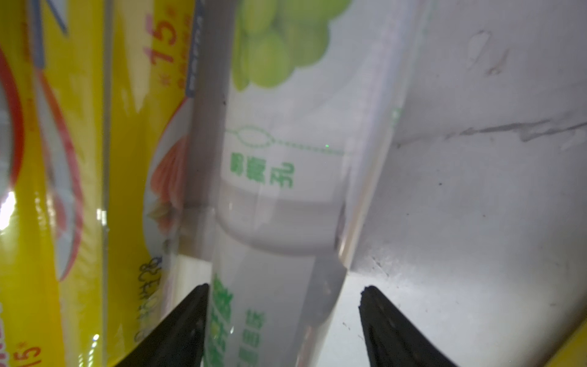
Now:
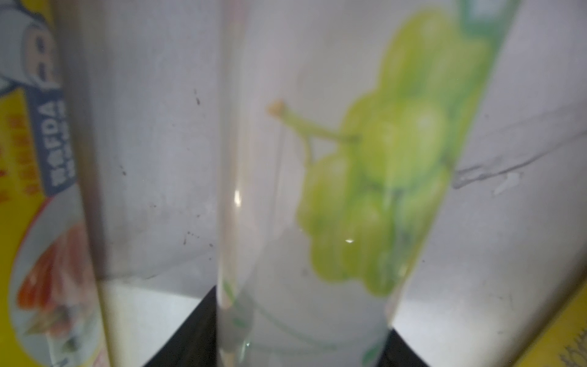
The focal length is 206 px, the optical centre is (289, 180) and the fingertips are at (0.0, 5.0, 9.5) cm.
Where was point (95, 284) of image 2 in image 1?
[182, 207]
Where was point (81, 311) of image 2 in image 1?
[176, 218]
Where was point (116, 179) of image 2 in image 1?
[217, 107]
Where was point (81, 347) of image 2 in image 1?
[169, 254]
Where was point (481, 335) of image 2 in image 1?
[534, 306]
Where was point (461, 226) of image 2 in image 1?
[526, 181]
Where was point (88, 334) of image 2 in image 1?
[175, 245]
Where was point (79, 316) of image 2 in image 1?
[175, 221]
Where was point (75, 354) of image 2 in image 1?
[166, 256]
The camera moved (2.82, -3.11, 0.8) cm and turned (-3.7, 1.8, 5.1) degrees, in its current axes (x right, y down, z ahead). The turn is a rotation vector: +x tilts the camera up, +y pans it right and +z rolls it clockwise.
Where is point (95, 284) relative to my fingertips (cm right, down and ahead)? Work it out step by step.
In image 1: (182, 207)
Lens distortion: small
Without the rotation = (182, 207) rotated by (3.7, -1.8, -5.1) degrees = (177, 204)
Disparity in x = 177 - 95 = 82 px
Pixels from centre = 177 - 289 = -112 px
Depth = (focal length * move right - pixels from centre * move ahead) / disparity = (206 * 2.82 - (-112) * 0.8) / 82 = (580.92 - (-89.6)) / 82 = 670.52 / 82 = 8.2 cm
Right of the camera ≈ -7.7 cm
Down from the camera ≈ 3.9 cm
From the fingertips = (right, down, depth) - fingertips = (-7.7, 3.9, 8.2) - (0.0, 5.0, 9.5) = (-7.7, -1.1, -1.3) cm
Between the fingers? no
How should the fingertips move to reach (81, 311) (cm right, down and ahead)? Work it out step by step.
In image 1: (176, 218)
Lens distortion: small
Without the rotation = (176, 218) rotated by (3.7, -1.8, -5.1) degrees = (172, 215)
Disparity in y = 215 - 311 = -96 px
Pixels from centre = 215 - 180 = 35 px
Depth = (focal length * move down - pixels from centre * move ahead) / disparity = (206 * (-3.11) - 35 * 0.8) / (-96) = (-640.66 - 28) / (-96) = -668.66 / (-96) = 7.0 cm
Right of the camera ≈ -7.1 cm
Down from the camera ≈ 4.2 cm
From the fingertips = (right, down, depth) - fingertips = (-7.1, 4.2, 7.0) - (0.0, 5.0, 9.5) = (-7.1, -0.8, -2.5) cm
Between the fingers? no
